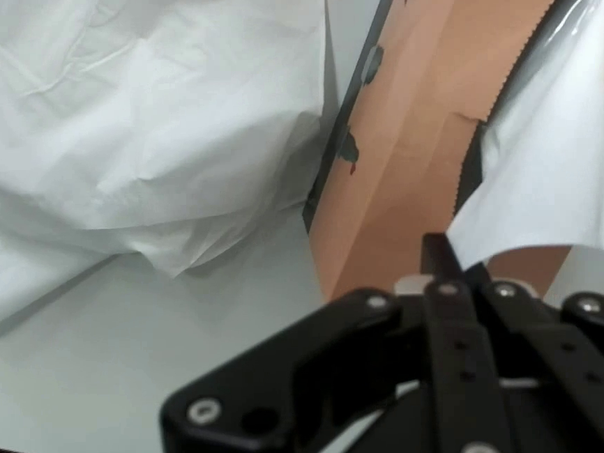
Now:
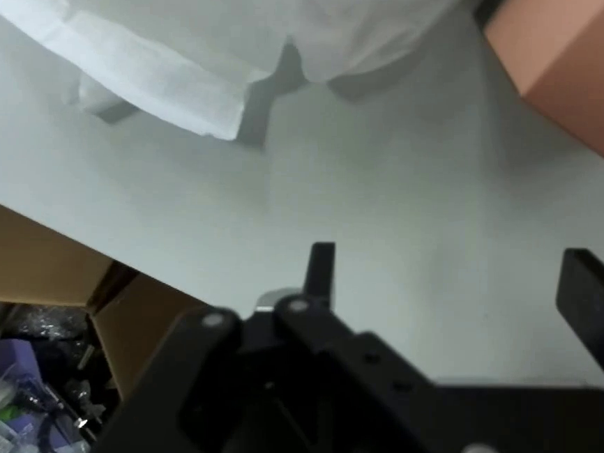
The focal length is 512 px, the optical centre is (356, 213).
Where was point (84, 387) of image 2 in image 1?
out of view
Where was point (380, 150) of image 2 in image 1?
[235, 306]
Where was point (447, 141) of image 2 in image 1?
[286, 289]
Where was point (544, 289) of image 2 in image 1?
hidden
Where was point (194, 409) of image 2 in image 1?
on the gripper
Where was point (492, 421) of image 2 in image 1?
on the gripper
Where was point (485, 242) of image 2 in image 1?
hidden
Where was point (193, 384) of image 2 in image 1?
on the gripper
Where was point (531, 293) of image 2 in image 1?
hidden
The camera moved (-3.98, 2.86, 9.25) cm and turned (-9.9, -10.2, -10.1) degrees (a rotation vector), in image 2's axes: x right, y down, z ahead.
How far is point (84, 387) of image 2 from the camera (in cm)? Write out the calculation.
Same point in image 1: out of view, so can't triangulate
Estimated depth ≈ 89.4 cm
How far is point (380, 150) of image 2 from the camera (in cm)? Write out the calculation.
Same point in image 1: (235, 306)
Lens distortion: small
Without the rotation = (235, 306) rotated by (9.9, 10.2, 10.1) degrees = (323, 202)
Shift in x = 323 - 380 = -57 px
Pixels from centre = 323 - 356 = -33 px
Depth = (focal length × move right - pixels from centre × move ahead) / shift = (512 × (-3.98) - (-33) × 9.25) / (-57) = (-2037.76 - (-305.25)) / (-57) = -1732.51 / (-57) = 30.4 cm
